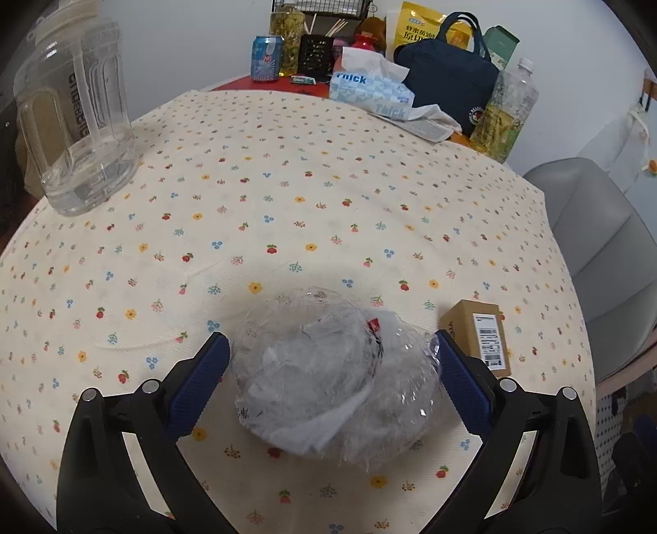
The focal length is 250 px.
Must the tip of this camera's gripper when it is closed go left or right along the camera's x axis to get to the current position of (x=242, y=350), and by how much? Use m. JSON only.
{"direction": "left", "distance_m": 0.040}

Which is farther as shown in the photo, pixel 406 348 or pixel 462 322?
pixel 462 322

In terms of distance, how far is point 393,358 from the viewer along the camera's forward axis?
0.309 ft

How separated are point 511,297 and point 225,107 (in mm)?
430

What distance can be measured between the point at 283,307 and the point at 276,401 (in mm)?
57

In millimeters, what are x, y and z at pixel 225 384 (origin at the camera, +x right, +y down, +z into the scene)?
(-50, 58, 105)

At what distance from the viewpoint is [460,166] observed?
1.008 ft

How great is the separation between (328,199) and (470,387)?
6.53 inches

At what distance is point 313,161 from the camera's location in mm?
230

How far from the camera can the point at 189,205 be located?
171 mm

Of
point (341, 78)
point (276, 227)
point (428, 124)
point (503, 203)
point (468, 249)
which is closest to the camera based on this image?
point (276, 227)

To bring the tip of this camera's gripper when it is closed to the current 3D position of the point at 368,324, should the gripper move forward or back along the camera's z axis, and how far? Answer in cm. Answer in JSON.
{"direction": "back", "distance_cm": 2.9}

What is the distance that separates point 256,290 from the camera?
0.14 m

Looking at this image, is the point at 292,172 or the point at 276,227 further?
the point at 292,172

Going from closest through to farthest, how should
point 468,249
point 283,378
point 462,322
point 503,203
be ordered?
point 283,378, point 462,322, point 468,249, point 503,203

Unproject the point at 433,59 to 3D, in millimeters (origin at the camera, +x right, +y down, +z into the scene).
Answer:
(204, -393, 338)

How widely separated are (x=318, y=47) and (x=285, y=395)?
28.63 inches

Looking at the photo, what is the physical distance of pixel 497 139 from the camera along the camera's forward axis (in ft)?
1.15

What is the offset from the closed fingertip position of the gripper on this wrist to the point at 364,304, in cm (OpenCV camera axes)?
(2.2, -1.0, 1.5)

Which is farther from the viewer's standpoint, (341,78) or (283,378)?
(341,78)

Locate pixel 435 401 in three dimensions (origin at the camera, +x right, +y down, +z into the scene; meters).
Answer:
(0.046, 0.059, 0.090)

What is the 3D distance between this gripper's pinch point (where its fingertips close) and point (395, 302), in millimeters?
47

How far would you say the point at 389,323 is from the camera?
104 millimetres

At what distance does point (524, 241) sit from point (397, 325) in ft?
0.79

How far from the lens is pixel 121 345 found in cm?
10.0

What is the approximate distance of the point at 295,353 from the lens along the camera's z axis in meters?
0.10

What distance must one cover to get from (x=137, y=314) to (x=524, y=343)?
0.875 feet
